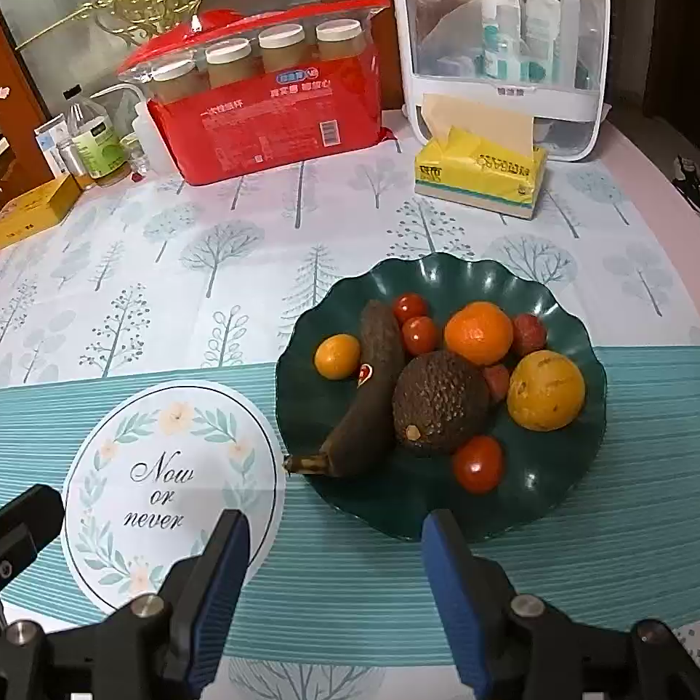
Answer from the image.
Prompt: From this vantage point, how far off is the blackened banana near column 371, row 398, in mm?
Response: 282 millimeters

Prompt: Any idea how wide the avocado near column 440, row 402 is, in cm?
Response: 6.0 centimeters

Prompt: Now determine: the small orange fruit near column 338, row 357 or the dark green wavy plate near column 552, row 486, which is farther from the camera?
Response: The small orange fruit

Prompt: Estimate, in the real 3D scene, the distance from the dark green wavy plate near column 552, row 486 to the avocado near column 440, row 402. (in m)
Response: 0.092 meters

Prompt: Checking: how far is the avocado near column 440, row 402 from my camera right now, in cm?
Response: 24.6 centimeters

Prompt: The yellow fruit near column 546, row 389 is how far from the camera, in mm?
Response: 253 millimeters

